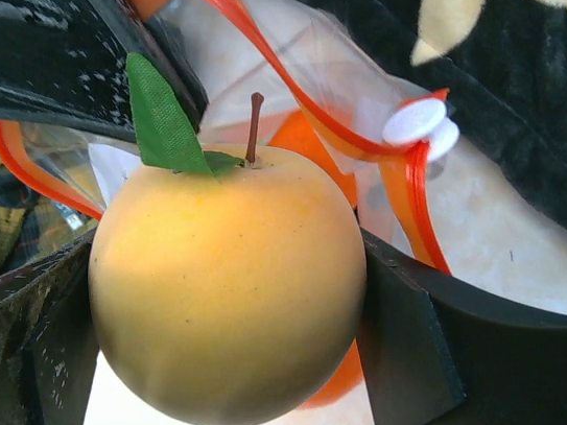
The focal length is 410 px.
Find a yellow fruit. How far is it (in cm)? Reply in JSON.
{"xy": [228, 278], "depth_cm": 8.8}
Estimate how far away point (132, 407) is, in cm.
31.9
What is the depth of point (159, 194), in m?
0.10
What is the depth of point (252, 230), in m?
0.09
